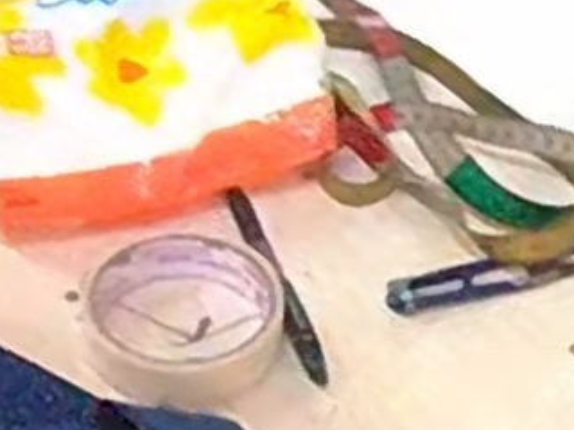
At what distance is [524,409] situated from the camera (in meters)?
0.57

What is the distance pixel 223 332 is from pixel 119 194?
0.09 m

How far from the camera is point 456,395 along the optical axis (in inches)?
22.53

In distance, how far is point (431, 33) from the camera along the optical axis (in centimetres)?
81.6

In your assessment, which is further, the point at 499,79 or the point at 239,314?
the point at 499,79

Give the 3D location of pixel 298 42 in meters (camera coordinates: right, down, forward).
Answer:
(0.005, -0.082, 0.634)

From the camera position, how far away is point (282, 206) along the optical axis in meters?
0.65

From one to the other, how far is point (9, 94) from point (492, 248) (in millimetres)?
236

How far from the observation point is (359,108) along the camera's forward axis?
691 mm

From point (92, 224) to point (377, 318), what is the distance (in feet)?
0.47

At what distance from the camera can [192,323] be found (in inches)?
23.14

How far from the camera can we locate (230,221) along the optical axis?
0.65 m

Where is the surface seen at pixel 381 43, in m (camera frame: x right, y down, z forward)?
(0.051, -0.094, 0.737)

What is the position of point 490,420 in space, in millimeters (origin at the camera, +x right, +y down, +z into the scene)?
(87, 88, 565)

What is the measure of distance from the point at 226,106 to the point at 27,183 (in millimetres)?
101

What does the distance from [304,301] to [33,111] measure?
15.0cm

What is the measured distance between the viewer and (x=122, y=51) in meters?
0.60

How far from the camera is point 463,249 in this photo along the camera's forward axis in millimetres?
627

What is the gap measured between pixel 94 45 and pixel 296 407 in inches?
7.37

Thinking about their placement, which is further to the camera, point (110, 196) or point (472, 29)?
point (472, 29)
